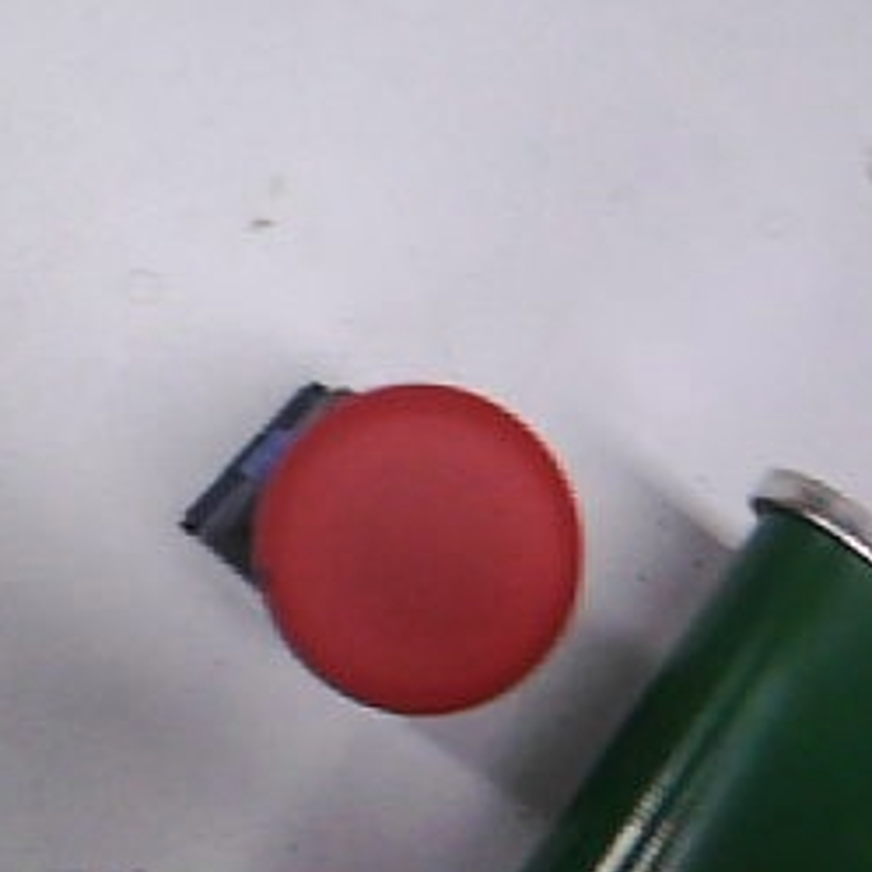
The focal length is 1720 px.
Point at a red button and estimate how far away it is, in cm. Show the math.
Location: (418, 516)
Opposite edges: (304, 434), (534, 664)
Apparent size = √((534 − 304)² + (664 − 434)²) = 325 px
True size ≈ 3.8 cm
Distance from the camera = focal length × true size / apparent size = 1720 × 3.8 / 325 = 20.1 cm
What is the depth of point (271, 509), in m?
0.196
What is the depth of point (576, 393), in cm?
28.0
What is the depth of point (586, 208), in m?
0.280
